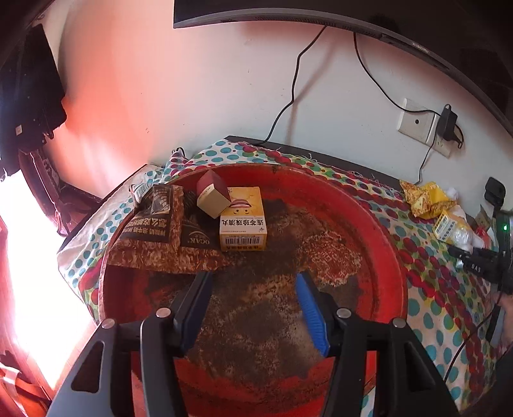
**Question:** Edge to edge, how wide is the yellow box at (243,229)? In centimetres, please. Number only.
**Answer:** 5.0

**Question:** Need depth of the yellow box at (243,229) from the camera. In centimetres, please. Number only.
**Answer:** 20.7

